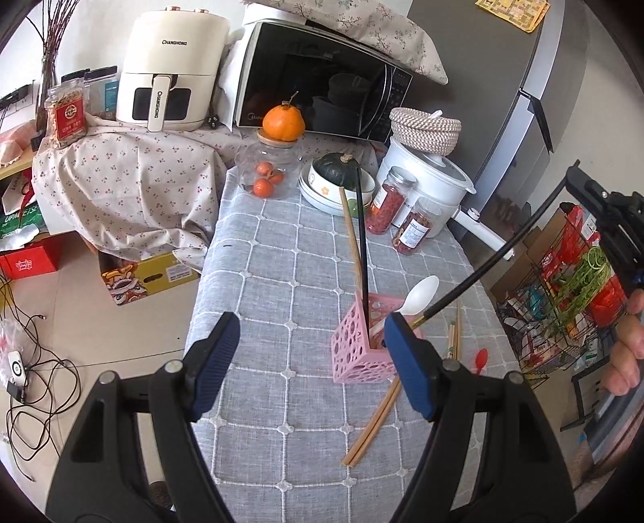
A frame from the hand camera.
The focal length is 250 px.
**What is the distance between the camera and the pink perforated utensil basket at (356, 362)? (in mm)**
231

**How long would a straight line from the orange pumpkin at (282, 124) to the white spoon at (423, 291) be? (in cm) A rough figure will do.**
36

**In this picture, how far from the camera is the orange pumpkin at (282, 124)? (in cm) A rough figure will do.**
40

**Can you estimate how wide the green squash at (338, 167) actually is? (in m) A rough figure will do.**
0.09

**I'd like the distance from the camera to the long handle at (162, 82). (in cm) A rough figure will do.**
31

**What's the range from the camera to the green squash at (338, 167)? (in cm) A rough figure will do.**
49

